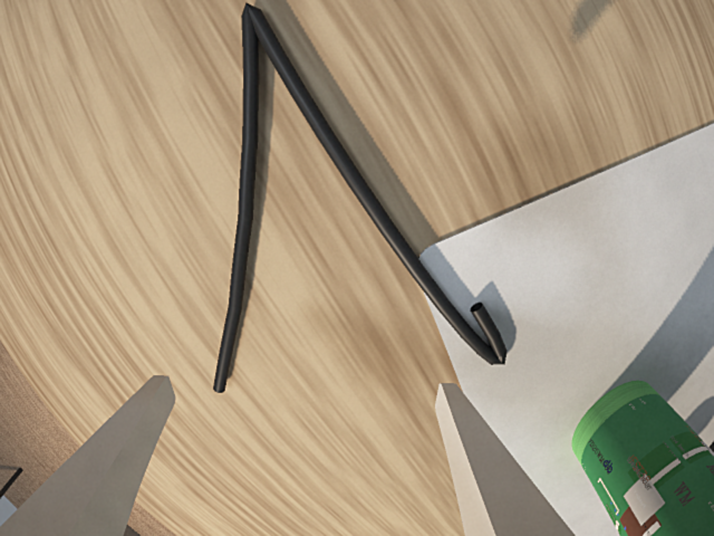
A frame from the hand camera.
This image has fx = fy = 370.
Can you see whether pixel column 571, row 285 or pixel column 47, row 357 is farther from the camera?
A) pixel column 47, row 357
B) pixel column 571, row 285
Answer: A
Can you see whether pixel column 353, row 507 or pixel column 174, row 370 is farther from the camera?
A) pixel column 353, row 507
B) pixel column 174, row 370
Answer: A
Can you see whether pixel column 432, row 370 or pixel column 502, row 230 is farther from the camera?
A) pixel column 502, row 230
B) pixel column 432, row 370
Answer: B
Pixel column 675, row 304 is less than 0.069 m from camera, true?
A) Yes
B) No
Answer: B
Work out how far pixel column 353, row 507 is from pixel column 571, row 285.
A) 0.075 m
B) 0.117 m
C) 0.183 m
D) 0.048 m
Answer: C
Checking: how far is pixel column 502, row 230 from pixel column 675, row 304?
A) 0.125 m
B) 0.208 m
C) 0.345 m
Answer: A
